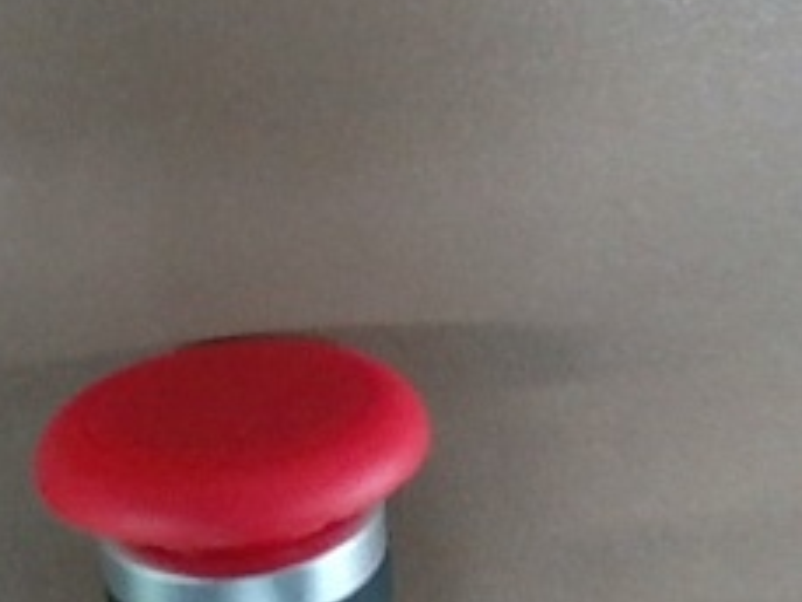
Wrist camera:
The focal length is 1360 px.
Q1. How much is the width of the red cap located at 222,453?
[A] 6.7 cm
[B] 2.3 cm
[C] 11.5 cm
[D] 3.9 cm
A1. [D] 3.9 cm

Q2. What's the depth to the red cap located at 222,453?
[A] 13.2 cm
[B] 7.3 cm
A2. [A] 13.2 cm

